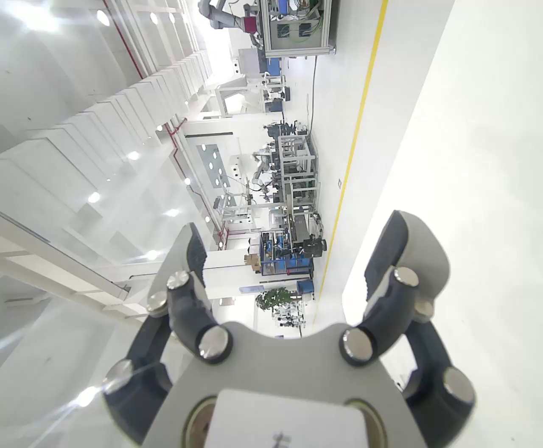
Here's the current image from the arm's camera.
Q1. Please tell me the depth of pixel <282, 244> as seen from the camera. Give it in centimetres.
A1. 510 cm

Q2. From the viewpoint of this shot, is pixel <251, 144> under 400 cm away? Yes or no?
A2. no

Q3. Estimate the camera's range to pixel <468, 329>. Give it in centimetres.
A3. 24 cm

